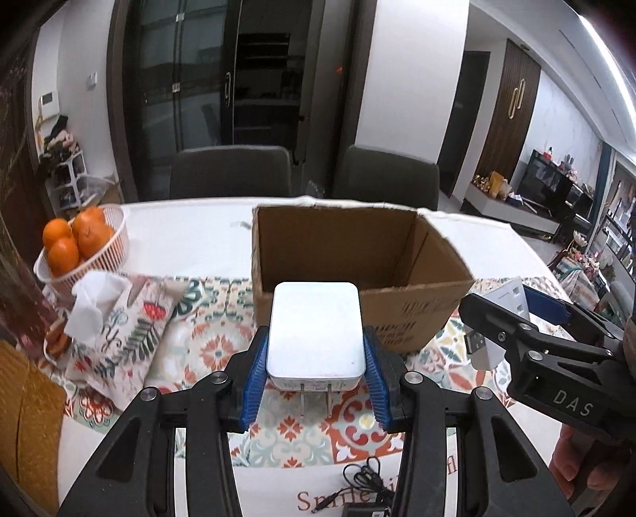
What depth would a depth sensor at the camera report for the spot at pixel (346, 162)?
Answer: About 76.9 cm.
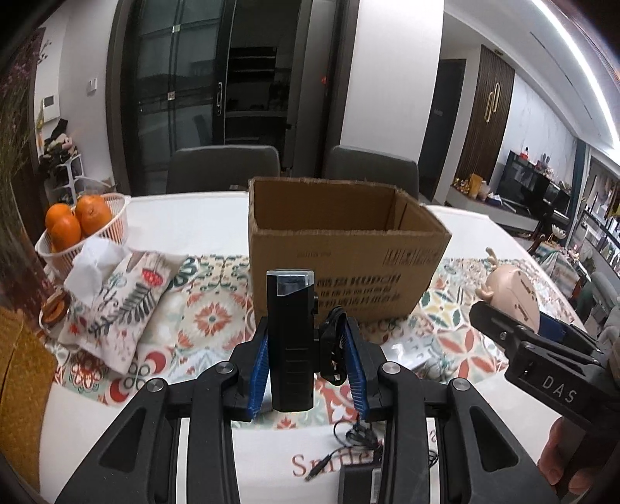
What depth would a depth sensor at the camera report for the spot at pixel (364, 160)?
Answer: About 80.9 cm.
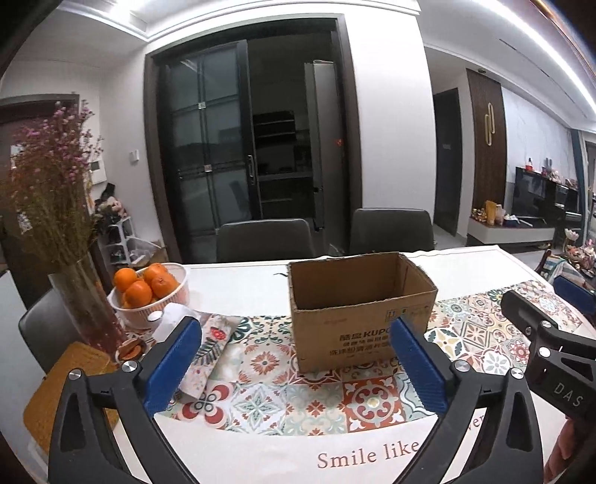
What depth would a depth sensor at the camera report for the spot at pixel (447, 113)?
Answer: About 225.0 cm.
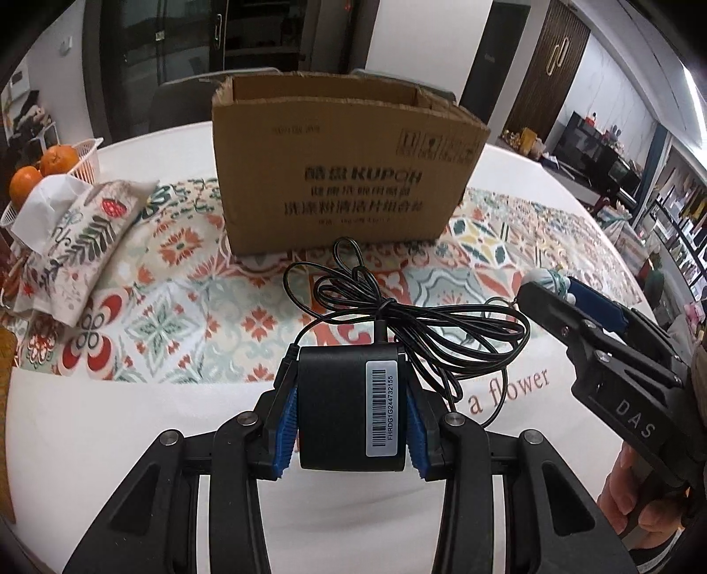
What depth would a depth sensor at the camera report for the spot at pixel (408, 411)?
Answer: About 9.1 cm.
